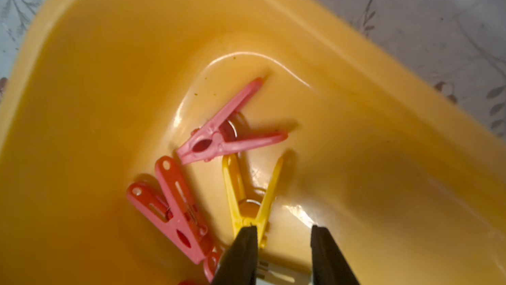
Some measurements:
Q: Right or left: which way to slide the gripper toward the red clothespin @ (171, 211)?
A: left
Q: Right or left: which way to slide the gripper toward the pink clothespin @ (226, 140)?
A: left
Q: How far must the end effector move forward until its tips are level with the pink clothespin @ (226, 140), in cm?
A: roughly 3.1 centimetres
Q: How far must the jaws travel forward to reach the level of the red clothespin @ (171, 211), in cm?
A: roughly 2.3 centimetres
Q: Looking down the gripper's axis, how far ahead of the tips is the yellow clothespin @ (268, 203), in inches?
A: roughly 0.8 inches
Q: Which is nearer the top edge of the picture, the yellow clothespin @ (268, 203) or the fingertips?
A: the yellow clothespin @ (268, 203)
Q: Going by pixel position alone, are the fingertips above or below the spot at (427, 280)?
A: above
